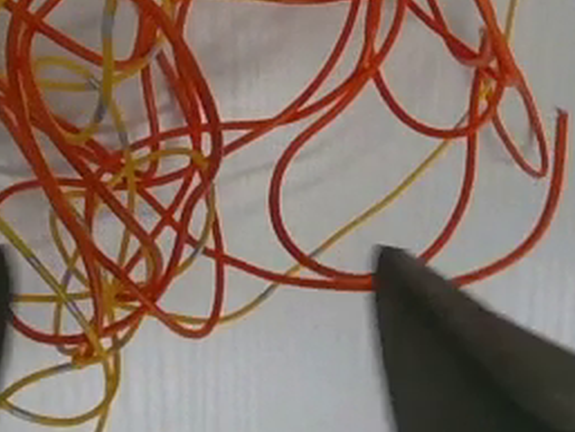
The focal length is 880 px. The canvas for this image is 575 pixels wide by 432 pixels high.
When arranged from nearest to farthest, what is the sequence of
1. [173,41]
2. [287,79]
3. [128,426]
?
[173,41], [287,79], [128,426]

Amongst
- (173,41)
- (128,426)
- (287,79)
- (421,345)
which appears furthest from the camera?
(128,426)

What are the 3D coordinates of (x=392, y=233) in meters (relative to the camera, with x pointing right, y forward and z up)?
(0.026, 0.234, -0.005)

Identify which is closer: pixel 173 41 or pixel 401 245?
pixel 173 41

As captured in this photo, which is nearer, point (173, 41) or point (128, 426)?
point (173, 41)

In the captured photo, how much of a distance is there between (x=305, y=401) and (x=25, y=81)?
12.3cm

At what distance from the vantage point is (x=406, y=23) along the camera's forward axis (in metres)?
0.210

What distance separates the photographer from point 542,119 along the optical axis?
239mm

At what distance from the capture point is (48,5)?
17.1 cm

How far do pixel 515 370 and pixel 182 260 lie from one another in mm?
127

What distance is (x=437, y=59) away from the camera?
0.714ft

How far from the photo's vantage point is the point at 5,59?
168mm

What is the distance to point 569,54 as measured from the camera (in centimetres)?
23.4

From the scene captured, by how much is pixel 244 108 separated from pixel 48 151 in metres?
0.046

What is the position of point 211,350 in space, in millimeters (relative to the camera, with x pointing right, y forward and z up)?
(-21, 226, -35)

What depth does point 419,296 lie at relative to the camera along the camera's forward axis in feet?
0.398

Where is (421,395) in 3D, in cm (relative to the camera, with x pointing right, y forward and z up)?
(1.7, 11.9, -2.4)

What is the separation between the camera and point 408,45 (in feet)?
0.698

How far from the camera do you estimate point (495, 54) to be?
22.2 cm

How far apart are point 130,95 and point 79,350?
0.209 feet

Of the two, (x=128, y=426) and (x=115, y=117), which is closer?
(x=115, y=117)

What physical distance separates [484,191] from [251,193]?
0.068 meters
